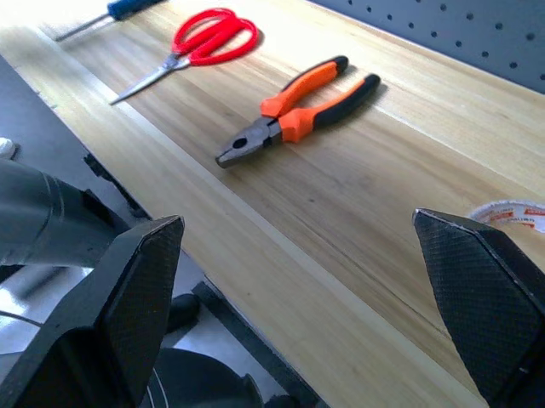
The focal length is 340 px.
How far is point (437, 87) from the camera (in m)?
0.282
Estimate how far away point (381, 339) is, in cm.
17.2
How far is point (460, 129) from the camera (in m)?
0.252
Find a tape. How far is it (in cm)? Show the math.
Pixel: (511, 213)
Opposite edges: (506, 223), (510, 199)
Apparent size = √((510 − 506)² + (223 − 199)²) = 24 px
Actual size ≈ 1.5 cm
Depth = focal length × actual size / apparent size = 340 × 1.5 / 24 = 21.2 cm
